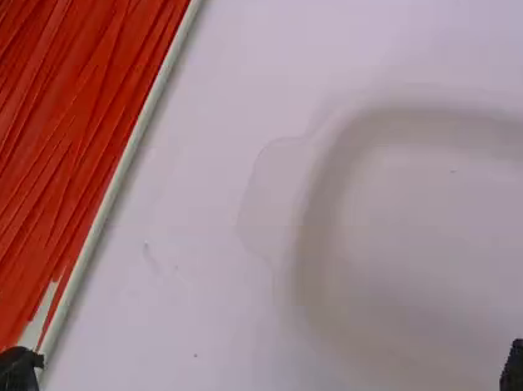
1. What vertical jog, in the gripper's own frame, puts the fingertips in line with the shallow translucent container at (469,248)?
down by 6.3 cm
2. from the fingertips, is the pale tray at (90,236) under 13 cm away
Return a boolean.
false
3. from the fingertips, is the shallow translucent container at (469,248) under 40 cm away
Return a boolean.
true
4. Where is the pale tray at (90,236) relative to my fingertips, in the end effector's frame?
left by 10.4 cm, down by 7.3 cm and forward by 17.1 cm
